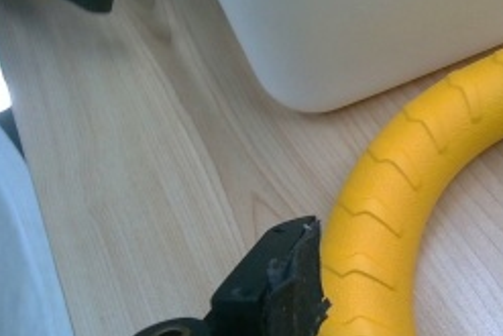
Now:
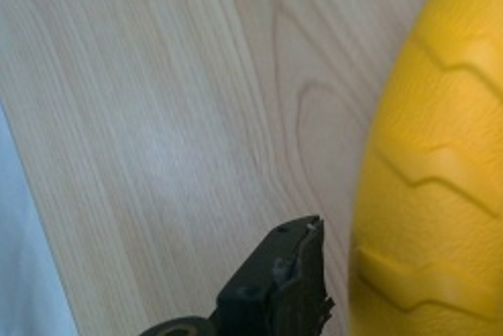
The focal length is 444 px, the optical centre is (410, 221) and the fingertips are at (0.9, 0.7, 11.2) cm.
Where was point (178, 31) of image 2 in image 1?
[190, 220]
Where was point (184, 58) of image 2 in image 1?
[194, 235]
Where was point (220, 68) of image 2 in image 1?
[219, 239]
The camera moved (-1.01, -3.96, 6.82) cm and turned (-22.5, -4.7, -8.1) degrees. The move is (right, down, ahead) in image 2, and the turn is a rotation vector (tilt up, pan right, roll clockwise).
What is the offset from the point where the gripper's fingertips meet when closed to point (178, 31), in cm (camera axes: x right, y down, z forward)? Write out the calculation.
Same point in image 1: (190, 220)
Lens distortion: small
With the camera's turn undone = (190, 220) rotated by (22.5, 4.7, 8.1) degrees = (231, 8)
Shift in x = 231 - 178 = 53 px
Pixels from centre = 231 - 410 = -179 px
Depth = (focal length · move right - pixels from centre · move ahead) / shift = (444 · (-1.01) - (-179) · 6.82) / 53 = (-448.44 - (-1220.78)) / 53 = 772.34 / 53 = 14.6 cm
Right of the camera = (x - centre x) · depth / focal length = (178 - 410) · 14.6 / 444 = -7.6 cm
Down from the camera = (y - centre y) · depth / focal length = (31 - 221) · 14.6 / 444 = -6.2 cm
From the fingertips = (right, down, depth) - fingertips = (-7.6, -6.2, 14.6) - (0.9, 0.7, 11.2) = (-8.5, -6.9, 3.4) cm
Is that point where the fingertips would close? no
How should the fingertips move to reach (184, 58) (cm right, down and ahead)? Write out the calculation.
Same point in image 1: (194, 235)
Lens distortion: small
With the camera's turn undone = (194, 235) rotated by (22.5, 4.7, 8.1) degrees = (235, 26)
Shift in x = 235 - 184 = 51 px
Pixels from centre = 235 - 410 = -175 px
Depth = (focal length · move right - pixels from centre · move ahead) / shift = (444 · (-1.01) - (-175) · 6.82) / 51 = (-448.44 - (-1193.5)) / 51 = 745.06 / 51 = 14.6 cm
Right of the camera = (x - centre x) · depth / focal length = (184 - 410) · 14.6 / 444 = -7.4 cm
Down from the camera = (y - centre y) · depth / focal length = (58 - 221) · 14.6 / 444 = -5.4 cm
From the fingertips = (right, down, depth) - fingertips = (-7.4, -5.4, 14.6) - (0.9, 0.7, 11.2) = (-8.3, -6.1, 3.4) cm
Is that point where the fingertips would close? no
